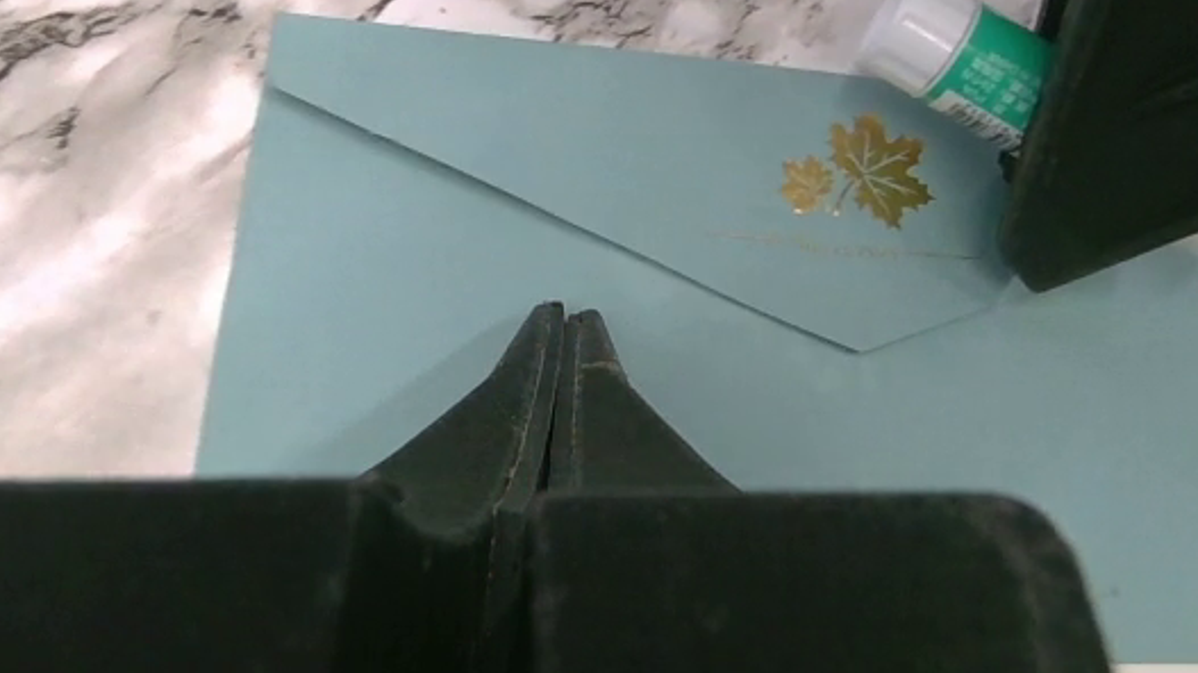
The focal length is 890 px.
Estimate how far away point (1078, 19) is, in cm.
12.7
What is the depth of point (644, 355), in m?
0.157
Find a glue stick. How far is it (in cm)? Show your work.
Pixel: (958, 60)
Edge pixels: (932, 106), (986, 8)
Size in pixels = √((986 - 932)² + (106 - 8)²) = 112 px
Physical size ≈ 1.8 cm
Depth = focal length × physical size / size in pixels = 890 × 1.8 / 112 = 14.3 cm
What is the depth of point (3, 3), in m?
0.161
